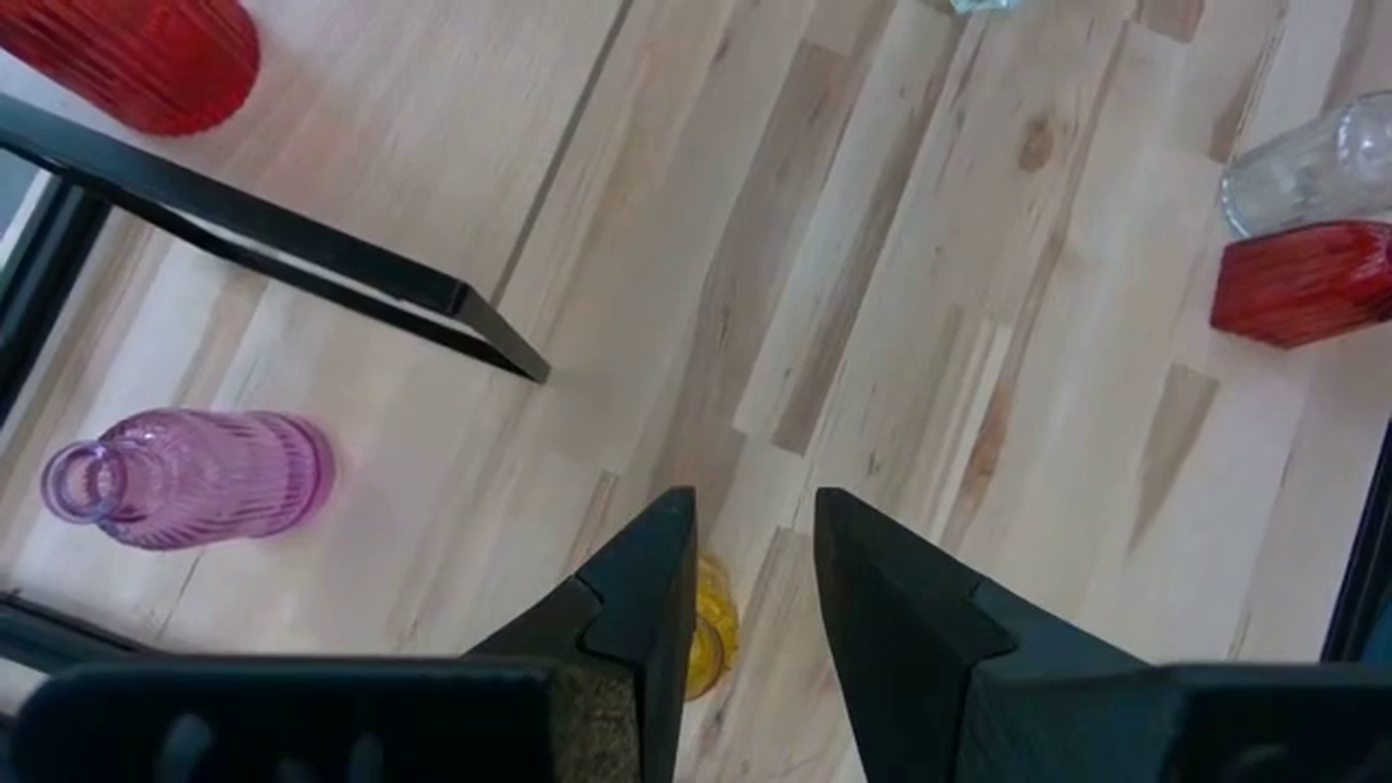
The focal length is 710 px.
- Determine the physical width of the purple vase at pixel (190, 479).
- Approximately 5.7 cm.
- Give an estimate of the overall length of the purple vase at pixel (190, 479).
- Approximately 12.8 cm.
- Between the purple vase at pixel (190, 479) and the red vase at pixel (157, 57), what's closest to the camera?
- The red vase.
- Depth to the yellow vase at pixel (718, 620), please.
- Approximately 28.5 cm.
